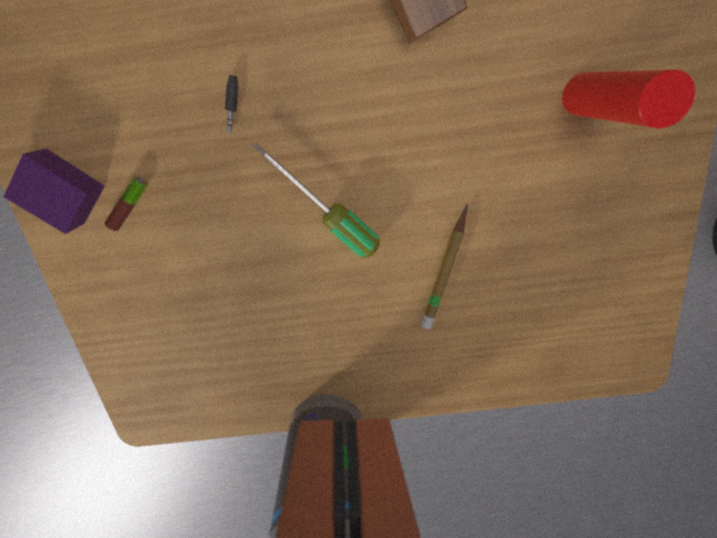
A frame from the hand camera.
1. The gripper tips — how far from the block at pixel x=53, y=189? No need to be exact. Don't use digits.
Twelve inches.
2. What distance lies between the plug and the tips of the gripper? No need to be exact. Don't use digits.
Ten inches.
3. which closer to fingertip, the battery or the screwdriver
The screwdriver.
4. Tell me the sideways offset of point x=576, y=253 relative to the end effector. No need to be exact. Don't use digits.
Right: seven inches.
